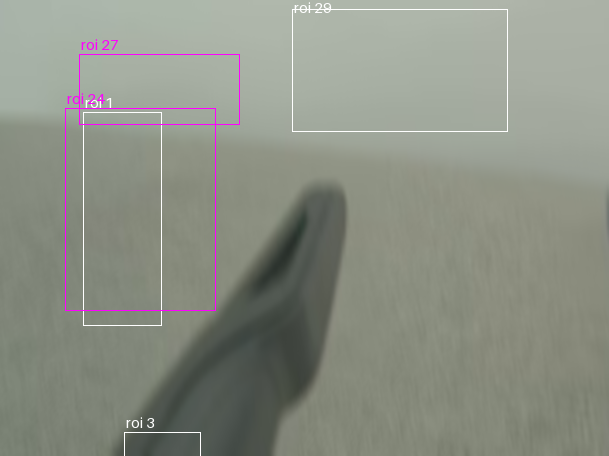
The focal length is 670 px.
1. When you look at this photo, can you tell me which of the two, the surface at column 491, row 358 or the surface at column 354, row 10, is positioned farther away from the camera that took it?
The surface at column 354, row 10.
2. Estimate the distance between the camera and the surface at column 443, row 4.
59.7 cm.
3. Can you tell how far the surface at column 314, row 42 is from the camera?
68.7 cm.
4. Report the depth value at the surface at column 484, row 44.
59.6 cm.
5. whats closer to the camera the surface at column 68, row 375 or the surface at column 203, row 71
The surface at column 68, row 375.
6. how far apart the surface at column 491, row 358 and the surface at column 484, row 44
39.8 cm.
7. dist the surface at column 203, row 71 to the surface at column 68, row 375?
51.2 cm.
